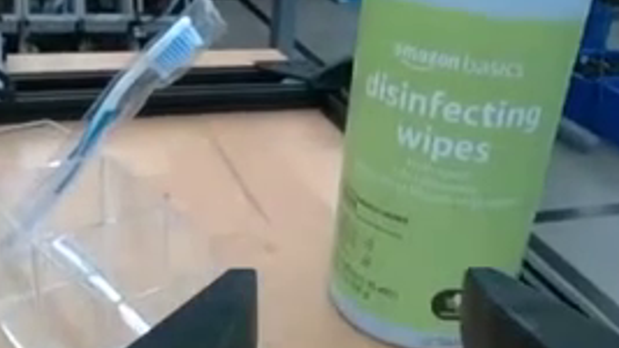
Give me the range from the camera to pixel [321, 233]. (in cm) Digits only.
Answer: 50.3
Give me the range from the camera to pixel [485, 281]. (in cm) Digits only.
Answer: 10.0
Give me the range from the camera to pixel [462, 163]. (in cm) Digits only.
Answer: 34.8
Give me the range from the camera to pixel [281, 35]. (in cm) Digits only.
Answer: 270.0
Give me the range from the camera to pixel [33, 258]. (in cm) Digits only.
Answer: 43.7
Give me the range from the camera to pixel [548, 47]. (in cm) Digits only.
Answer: 32.9
